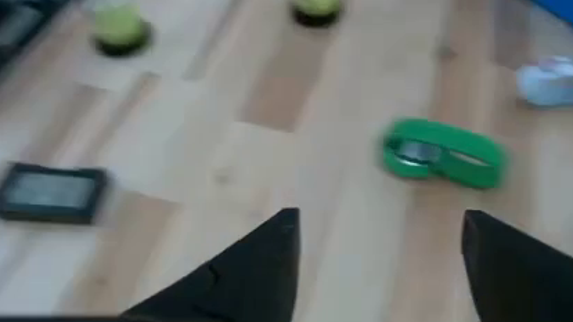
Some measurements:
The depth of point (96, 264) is 28 cm.
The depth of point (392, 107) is 33 cm.
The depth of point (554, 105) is 33 cm.
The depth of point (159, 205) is 30 cm.
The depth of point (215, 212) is 29 cm.
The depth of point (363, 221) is 28 cm.
